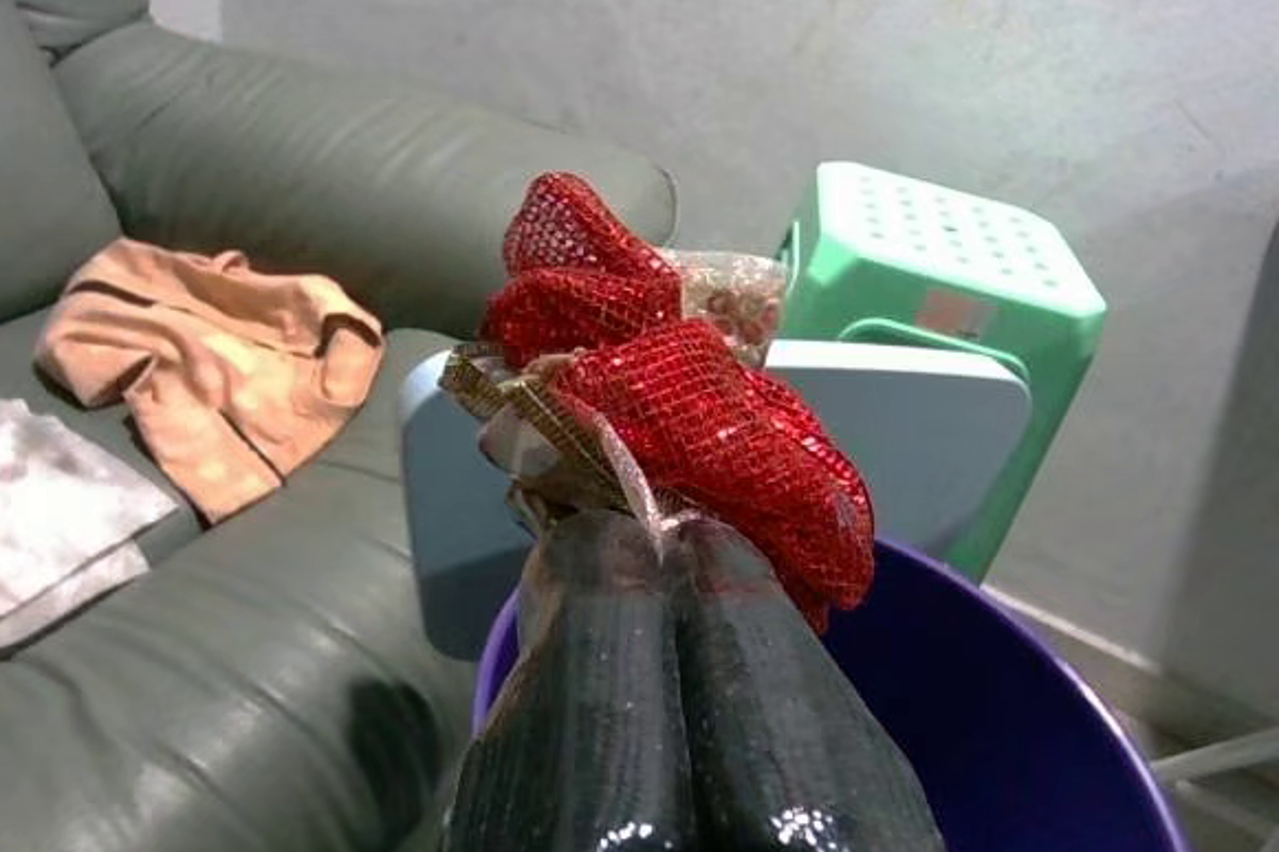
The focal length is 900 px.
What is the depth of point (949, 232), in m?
0.829
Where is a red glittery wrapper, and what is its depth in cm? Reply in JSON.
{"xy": [718, 432], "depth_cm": 10.3}
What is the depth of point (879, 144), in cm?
102.1
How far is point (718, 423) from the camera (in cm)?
10.4
